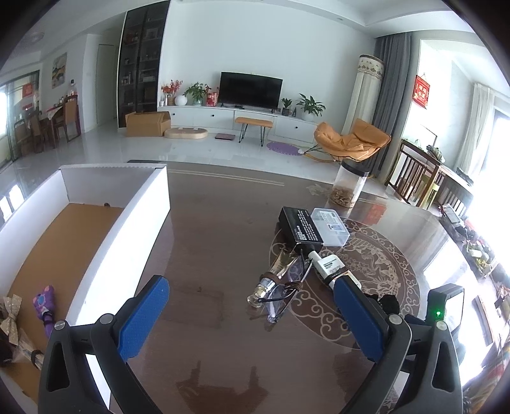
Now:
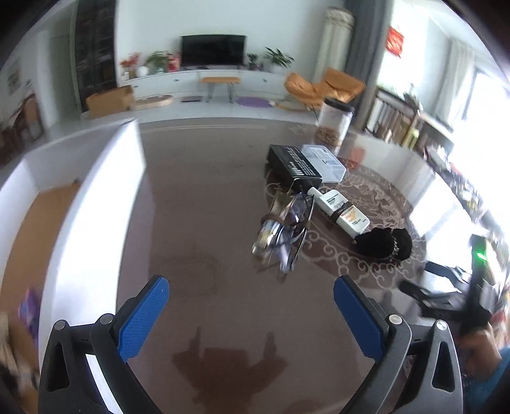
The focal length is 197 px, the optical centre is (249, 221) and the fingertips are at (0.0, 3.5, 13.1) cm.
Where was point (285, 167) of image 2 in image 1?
[291, 231]
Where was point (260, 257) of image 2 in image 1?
[254, 307]
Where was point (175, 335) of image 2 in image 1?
[179, 360]
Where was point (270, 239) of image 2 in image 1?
[264, 294]
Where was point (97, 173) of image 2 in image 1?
[129, 214]
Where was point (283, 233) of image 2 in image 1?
[276, 291]
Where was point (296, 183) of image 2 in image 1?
[298, 247]
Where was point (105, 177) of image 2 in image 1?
[135, 219]
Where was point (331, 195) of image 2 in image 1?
[330, 259]
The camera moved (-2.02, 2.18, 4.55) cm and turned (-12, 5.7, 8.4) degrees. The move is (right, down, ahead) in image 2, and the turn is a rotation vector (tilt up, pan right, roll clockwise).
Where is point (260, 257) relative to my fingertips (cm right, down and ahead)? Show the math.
Same point in image 1: (254, 307)
Lens distortion: small
Without the rotation = (254, 307) rotated by (12, -5.7, -8.4) degrees = (244, 261)
Shift in x = 244 - 260 = -16 px
Pixels from centre = 244 - 249 = -5 px
Depth = (focal length * move right - pixels from centre * move ahead) / shift = (197 * (-2.02) - (-5) * 4.55) / (-16) = (-397.94 - (-22.75)) / (-16) = -375.19 / (-16) = 23.4 cm
Right of the camera ≈ 1.4 cm
Down from the camera ≈ 4.4 cm
Offset = (right, down, depth) - fingertips = (1.4, 4.4, 23.4) - (0.0, 3.5, 13.1) = (1.4, 0.9, 10.3) cm
Would the fingertips close on that exact spot? no
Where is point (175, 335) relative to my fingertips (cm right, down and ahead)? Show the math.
Same point in image 1: (179, 360)
Lens distortion: too large to triangulate
Depth by eye ≈ 16.5 cm
Right of the camera ≈ -7.5 cm
Down from the camera ≈ 11.6 cm
Offset = (right, down, depth) - fingertips = (-7.5, 11.6, 16.5) - (0.0, 3.5, 13.1) = (-7.5, 8.1, 3.4) cm
Would the fingertips close on that exact spot? no
